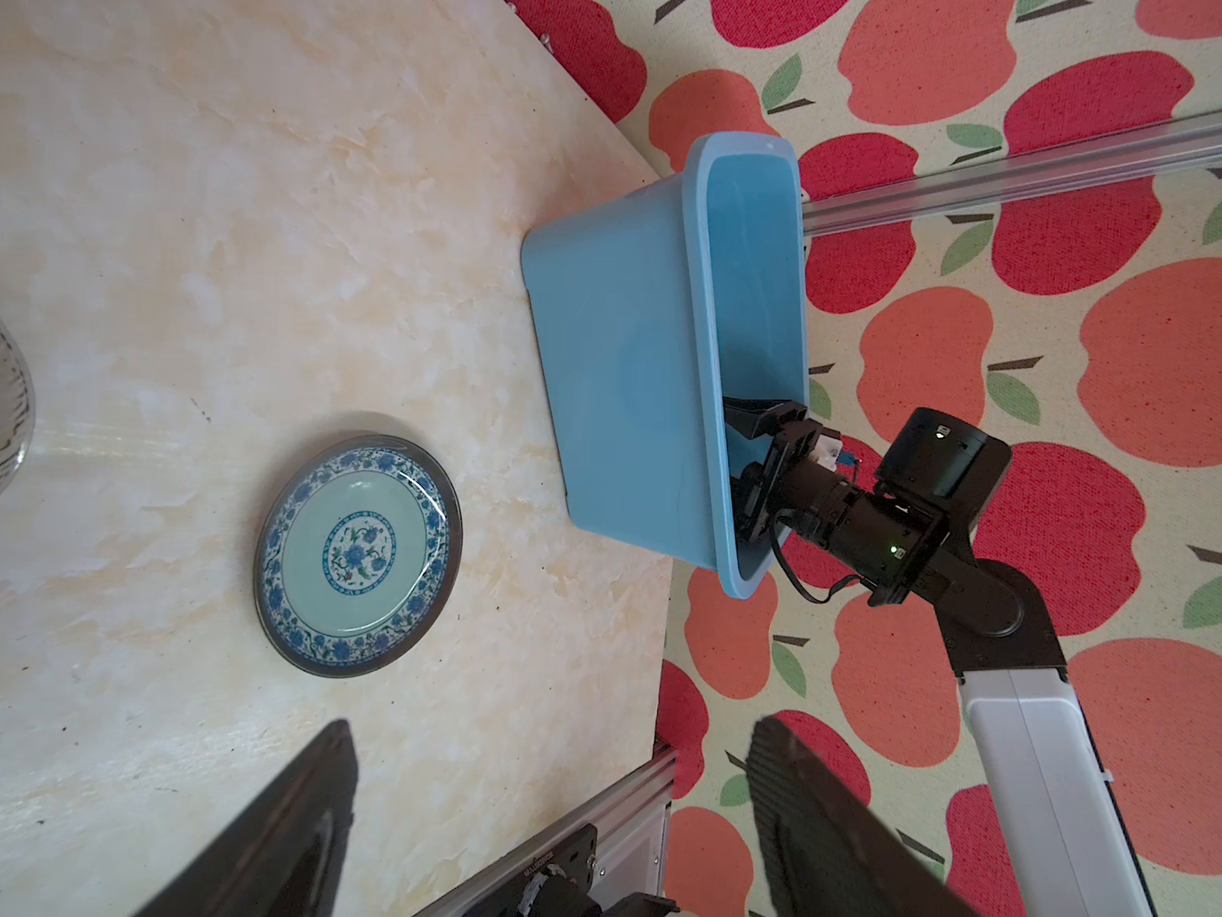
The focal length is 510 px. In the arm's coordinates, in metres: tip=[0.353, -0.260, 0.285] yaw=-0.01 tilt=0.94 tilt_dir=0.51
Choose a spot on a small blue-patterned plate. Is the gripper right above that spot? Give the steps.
Small blue-patterned plate: pixel (360, 533)
Where the gripper would land: (151, 537)
Error right in the picture ≈ 0.115 m
Error up in the picture ≈ -0.016 m
Picture right, in the arm's axes = (cos(yaw), sin(yaw)) = (cos(-0.01), sin(-0.01)) = (1.000, -0.010)
Picture up, in the arm's axes = (-sin(yaw), cos(yaw)) = (0.010, 1.000)
Move = error right · picture right + error up · picture up = 0.115 · (1.000, -0.010) + (-0.016) · (0.010, 1.000) = (0.115, -0.017) m
New position = tip + move = (0.353, -0.260) + (0.115, -0.017) = (0.468, -0.277) m
Distance to move = √(0.115² + (-0.017)²) = 0.116 m
Lined up (within 0.02 m)? 0.116 ≥ 0.02, so no
